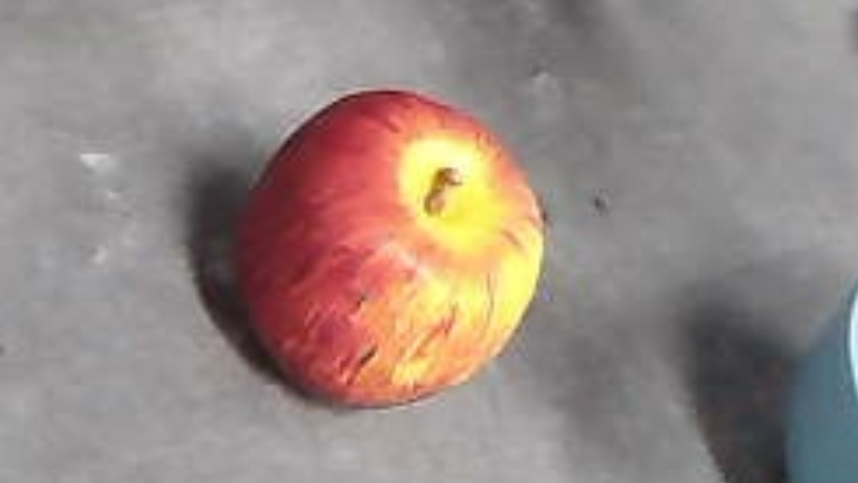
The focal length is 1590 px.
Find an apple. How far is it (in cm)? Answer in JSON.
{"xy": [390, 229], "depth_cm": 37.0}
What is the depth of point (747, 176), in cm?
54.5
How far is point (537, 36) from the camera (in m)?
0.531
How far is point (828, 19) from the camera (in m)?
0.614
